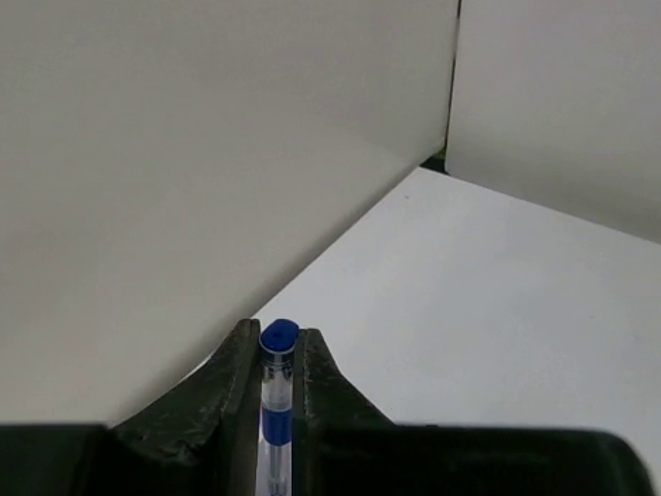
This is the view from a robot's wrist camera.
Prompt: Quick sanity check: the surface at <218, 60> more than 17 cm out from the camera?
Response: Yes.

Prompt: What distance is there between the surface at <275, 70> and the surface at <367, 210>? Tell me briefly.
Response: Roughly 26.9 cm in a straight line.

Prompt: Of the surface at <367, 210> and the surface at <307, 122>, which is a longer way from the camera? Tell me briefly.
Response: Farther: the surface at <367, 210>

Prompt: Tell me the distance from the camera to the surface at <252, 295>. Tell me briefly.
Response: 53.6 cm.

